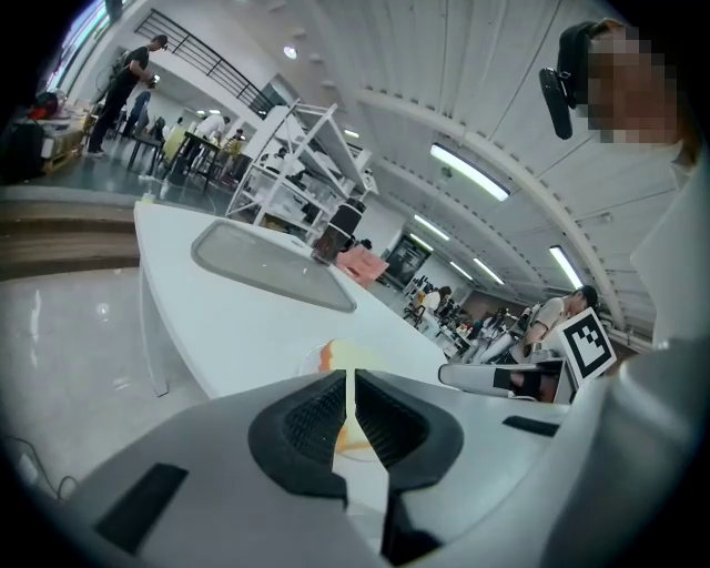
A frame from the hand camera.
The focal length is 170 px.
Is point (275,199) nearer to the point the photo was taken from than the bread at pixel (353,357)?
no

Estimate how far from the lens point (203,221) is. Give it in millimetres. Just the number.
303

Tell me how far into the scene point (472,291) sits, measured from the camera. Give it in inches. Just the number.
171.3

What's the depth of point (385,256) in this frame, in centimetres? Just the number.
468.2

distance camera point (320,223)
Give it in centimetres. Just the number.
316.2

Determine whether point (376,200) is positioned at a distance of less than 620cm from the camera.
yes

